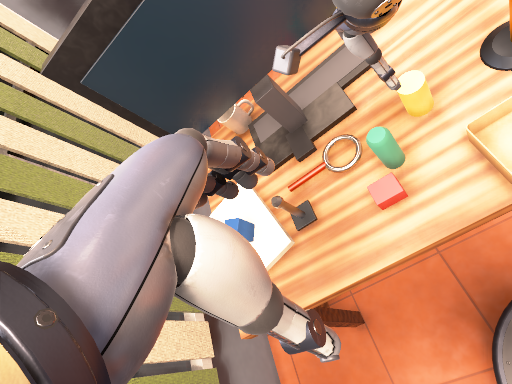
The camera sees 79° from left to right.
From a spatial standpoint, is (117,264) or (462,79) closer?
(117,264)

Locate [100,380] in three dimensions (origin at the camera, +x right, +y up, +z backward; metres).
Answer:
(-0.033, -0.039, -0.065)

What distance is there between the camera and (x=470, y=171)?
1.974ft

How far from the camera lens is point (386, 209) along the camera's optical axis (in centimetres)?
67.8

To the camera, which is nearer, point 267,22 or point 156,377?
point 267,22

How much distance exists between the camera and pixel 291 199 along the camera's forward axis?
844mm

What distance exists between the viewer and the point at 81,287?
0.232ft

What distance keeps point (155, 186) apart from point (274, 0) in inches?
24.73

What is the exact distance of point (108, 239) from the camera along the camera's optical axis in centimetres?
8.1

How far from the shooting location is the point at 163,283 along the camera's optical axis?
8.5 cm

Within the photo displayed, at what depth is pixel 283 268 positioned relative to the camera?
0.79 m

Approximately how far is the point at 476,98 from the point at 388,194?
264 mm

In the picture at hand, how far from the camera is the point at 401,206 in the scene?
2.166 feet

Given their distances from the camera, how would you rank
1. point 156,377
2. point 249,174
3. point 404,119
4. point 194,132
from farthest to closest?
point 156,377
point 404,119
point 249,174
point 194,132

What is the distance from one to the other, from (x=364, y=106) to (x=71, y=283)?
0.83 metres

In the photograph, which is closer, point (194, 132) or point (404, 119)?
point (194, 132)

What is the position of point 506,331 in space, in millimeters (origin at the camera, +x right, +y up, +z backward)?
(684, -381, -851)

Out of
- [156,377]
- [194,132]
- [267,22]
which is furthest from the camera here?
[156,377]

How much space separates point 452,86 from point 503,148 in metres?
0.18

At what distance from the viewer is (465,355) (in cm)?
108.7

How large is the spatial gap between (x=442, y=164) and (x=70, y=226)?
70.4cm

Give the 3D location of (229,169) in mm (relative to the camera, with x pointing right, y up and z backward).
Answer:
(-16, 13, -185)

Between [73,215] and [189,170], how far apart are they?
0.133 ft
